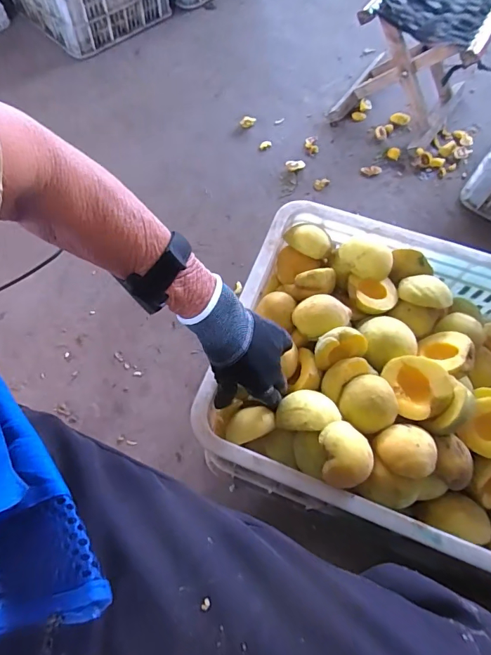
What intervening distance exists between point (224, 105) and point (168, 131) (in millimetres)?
166

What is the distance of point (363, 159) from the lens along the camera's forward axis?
0.979 meters

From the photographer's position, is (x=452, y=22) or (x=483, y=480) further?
(x=452, y=22)

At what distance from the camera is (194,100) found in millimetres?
1070

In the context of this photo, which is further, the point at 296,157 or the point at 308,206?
the point at 296,157

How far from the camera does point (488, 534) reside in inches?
17.35

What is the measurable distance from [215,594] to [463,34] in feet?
3.347

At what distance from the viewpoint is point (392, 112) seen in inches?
41.73

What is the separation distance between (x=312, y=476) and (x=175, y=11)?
136.1 centimetres

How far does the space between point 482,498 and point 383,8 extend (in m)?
0.906

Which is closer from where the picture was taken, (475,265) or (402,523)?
(402,523)

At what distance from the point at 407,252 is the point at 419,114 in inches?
25.40

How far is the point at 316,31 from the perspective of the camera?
1.147m

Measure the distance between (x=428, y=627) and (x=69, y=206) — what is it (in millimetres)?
336

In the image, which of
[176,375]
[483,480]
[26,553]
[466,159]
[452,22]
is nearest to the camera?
[26,553]

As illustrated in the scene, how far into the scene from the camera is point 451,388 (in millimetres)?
440

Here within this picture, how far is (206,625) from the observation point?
9.38 inches

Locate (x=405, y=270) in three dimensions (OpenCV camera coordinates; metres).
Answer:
(0.215, -0.079, 0.567)

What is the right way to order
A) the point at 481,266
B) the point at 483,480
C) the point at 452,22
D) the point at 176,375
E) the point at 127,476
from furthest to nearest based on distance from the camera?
the point at 452,22 → the point at 176,375 → the point at 481,266 → the point at 483,480 → the point at 127,476

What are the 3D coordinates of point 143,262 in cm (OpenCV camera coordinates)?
(-8.1, -5.2, 32.3)

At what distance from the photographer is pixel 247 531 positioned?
280mm

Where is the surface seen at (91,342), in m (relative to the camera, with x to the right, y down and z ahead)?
(-0.287, 0.027, 0.756)

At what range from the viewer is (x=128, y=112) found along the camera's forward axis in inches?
40.94
